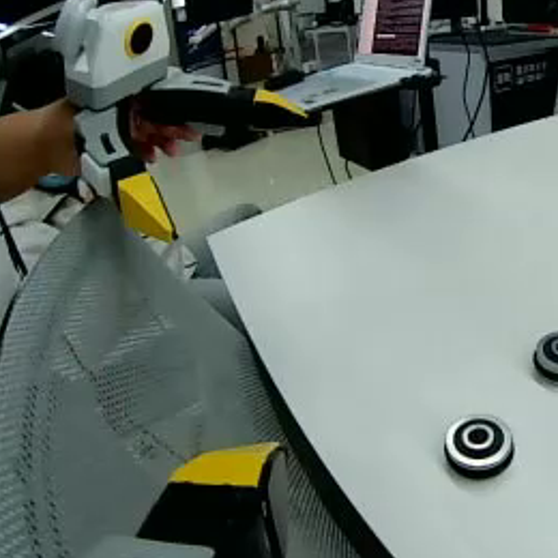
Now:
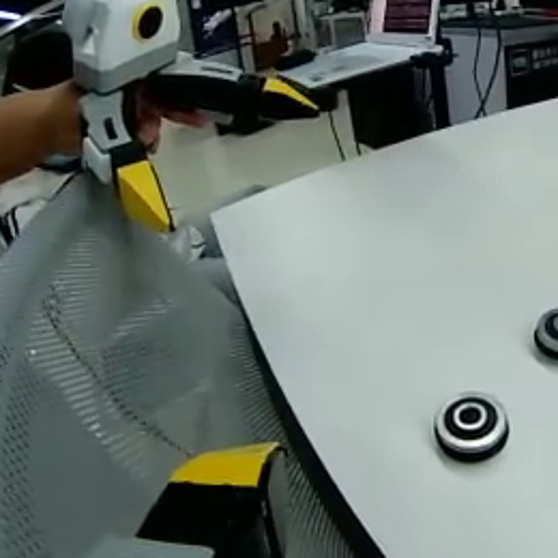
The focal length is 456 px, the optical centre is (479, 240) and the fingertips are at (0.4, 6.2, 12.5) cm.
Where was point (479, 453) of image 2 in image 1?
[486, 470]
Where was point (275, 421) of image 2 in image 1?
[282, 438]
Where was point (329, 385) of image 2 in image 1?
[338, 408]
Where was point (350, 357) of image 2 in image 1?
[357, 381]
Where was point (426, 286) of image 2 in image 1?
[425, 310]
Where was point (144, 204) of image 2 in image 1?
[147, 215]
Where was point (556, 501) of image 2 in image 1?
out of view
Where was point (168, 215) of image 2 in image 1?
[171, 224]
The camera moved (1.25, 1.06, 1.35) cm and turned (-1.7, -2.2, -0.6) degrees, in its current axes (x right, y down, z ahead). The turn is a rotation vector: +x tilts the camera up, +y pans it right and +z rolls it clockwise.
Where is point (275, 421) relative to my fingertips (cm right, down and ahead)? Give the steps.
Match in image 1: (282, 438)
Lens distortion: large, but it has little effect on this depth
With the camera's turn undone = (282, 438) rotated by (1.7, 2.2, 0.6) degrees = (303, 417)
Parallax in x = 303 - 275 = 28 px
Pixels from centre = 303 - 479 = -176 px
Depth = (focal length * move right - pixels from centre * move ahead) / parallax = (456 * 1.25 - (-176) * 1.35) / 28 = (570 - (-237.6)) / 28 = 807.6 / 28 = 28.8 cm
Right of the camera ~ -14.7 cm
Down from the camera ~ 13.2 cm
Offset = (right, down, depth) - fingertips = (-14.7, 13.2, 28.8) - (0.4, 6.2, 12.5) = (-15.1, 7.0, 16.3) cm
If I closed now, would that point be between the fingertips? no
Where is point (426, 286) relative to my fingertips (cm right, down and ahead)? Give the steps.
Match in image 1: (425, 310)
Lens distortion: small
With the camera's turn undone = (425, 310) rotated by (1.7, 2.2, 0.6) degrees = (442, 295)
Parallax in x = 442 - 426 = 16 px
Pixels from centre = 442 - 479 = -37 px
Depth = (focal length * move right - pixels from centre * move ahead) / parallax = (456 * 1.25 - (-37) * 1.35) / 16 = (570 - (-49.95)) / 16 = 619.95 / 16 = 38.7 cm
Right of the camera = (x - centre x) * depth / focal length = (426 - 479) * 38.7 / 456 = -4.5 cm
Down from the camera = (y - centre y) * depth / focal length = (286 - 240) * 38.7 / 456 = 3.9 cm
Offset = (right, down, depth) - fingertips = (-4.5, 3.9, 38.7) - (0.4, 6.2, 12.5) = (-4.9, -2.3, 26.2) cm
If I closed now, would that point be between the fingertips? no
